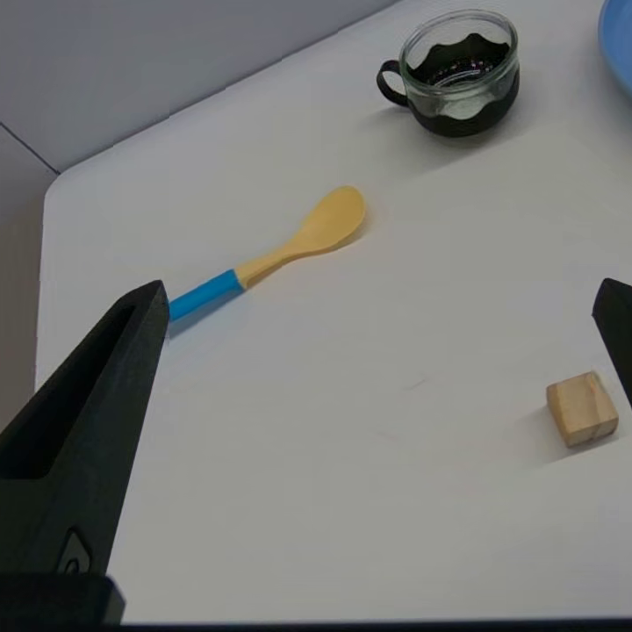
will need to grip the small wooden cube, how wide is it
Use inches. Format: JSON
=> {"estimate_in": 1.0}
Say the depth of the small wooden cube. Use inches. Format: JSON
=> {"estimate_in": 10.4}
